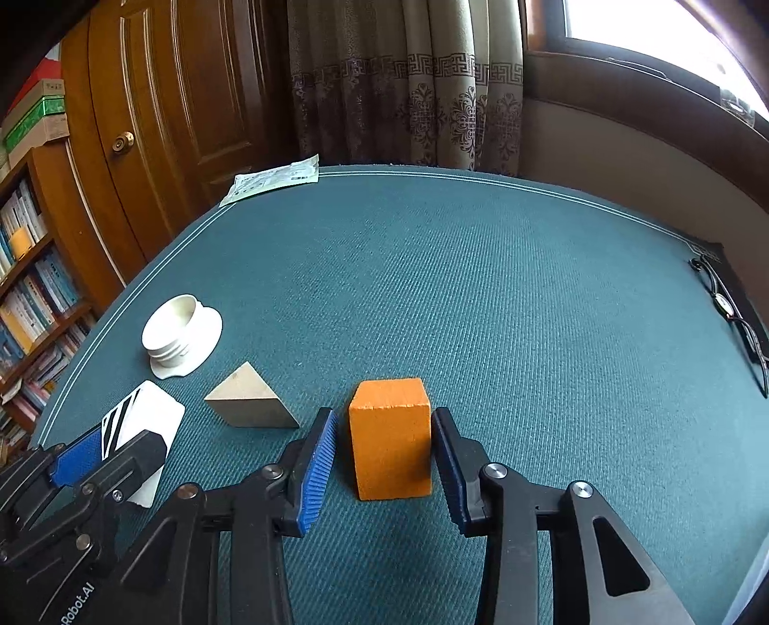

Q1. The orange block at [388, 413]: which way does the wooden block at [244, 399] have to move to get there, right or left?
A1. right

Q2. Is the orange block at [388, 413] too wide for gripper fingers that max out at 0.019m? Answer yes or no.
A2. Yes.

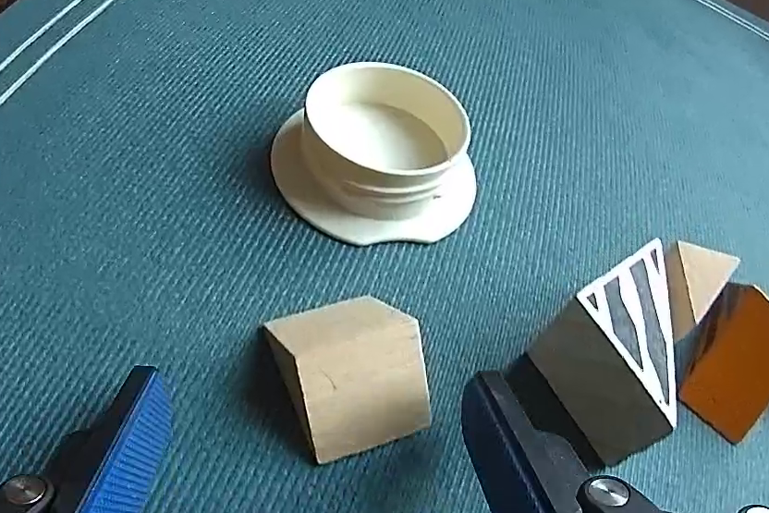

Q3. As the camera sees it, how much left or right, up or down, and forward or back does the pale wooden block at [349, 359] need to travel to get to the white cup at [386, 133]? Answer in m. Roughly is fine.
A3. right by 0.01, up by 0.06, forward by 0.05

